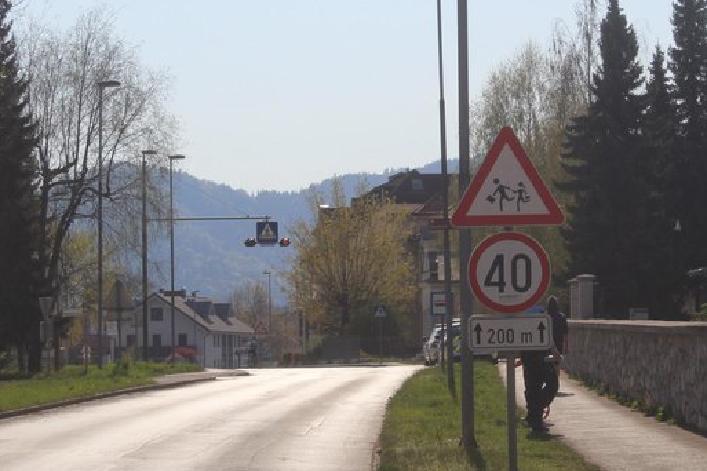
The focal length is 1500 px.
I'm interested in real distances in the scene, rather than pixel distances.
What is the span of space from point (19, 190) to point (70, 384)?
20132mm

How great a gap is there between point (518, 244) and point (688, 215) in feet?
161

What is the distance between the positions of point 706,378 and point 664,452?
2.47 m

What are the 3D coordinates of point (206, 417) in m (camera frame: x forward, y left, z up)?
(26.61, 2.59, -3.21)

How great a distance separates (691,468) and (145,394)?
23485mm

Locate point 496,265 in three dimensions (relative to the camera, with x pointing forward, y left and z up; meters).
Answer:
(11.24, -1.08, -0.22)

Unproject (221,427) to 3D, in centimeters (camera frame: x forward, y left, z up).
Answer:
(2418, 211, -307)

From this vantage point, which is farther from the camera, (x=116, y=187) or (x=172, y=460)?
(x=116, y=187)

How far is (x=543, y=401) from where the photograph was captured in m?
19.4

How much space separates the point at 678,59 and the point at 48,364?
106 ft

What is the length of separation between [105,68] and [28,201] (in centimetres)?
567

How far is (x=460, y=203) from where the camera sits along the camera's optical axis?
1201 cm

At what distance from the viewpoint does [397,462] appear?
53.0 ft

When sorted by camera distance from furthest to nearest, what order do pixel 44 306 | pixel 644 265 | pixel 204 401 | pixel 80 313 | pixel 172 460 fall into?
1. pixel 80 313
2. pixel 644 265
3. pixel 44 306
4. pixel 204 401
5. pixel 172 460

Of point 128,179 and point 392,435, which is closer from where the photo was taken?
point 392,435

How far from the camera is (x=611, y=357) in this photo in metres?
27.9

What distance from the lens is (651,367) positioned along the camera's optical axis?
75.7ft

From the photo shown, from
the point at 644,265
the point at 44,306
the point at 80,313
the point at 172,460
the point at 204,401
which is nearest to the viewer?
the point at 172,460

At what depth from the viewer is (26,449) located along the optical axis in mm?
19922

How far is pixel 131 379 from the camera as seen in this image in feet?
137

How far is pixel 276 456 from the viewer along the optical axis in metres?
19.2

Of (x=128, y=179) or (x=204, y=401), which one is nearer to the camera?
(x=204, y=401)

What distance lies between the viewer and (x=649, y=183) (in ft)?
178
